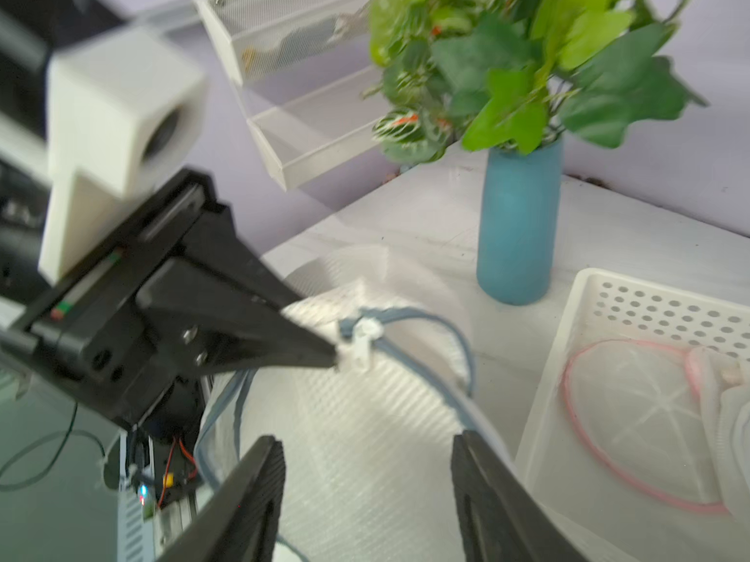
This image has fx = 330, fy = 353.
Suppose a robot must pull the blue vase, not push it, so it ends up further off-centre in the image. Which side of the blue vase should the gripper hold, left or right?
Right
Turned upside down by a half turn, would the image show the blue vase in its left half?
Yes
